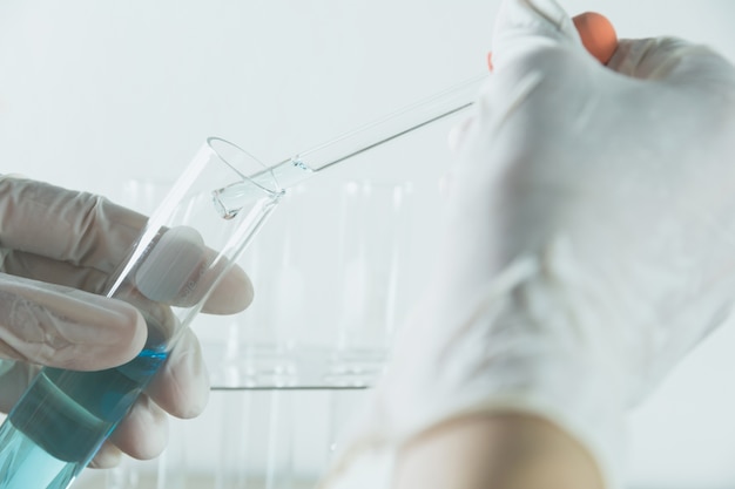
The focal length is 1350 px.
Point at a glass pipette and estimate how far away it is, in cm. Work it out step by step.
Pixel: (353, 143)
Opposite edges: (215, 204), (485, 77)
Apparent span = sqrt((485 - 215)**2 + (204 - 77)**2) = 298 px
Real span ~ 7.5 cm
Distance from the camera = focal length * real span / apparent span = 1350 * 7.5 / 298 = 34.0 cm
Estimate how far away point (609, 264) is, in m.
0.255
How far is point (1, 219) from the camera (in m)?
0.416
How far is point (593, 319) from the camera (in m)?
0.250
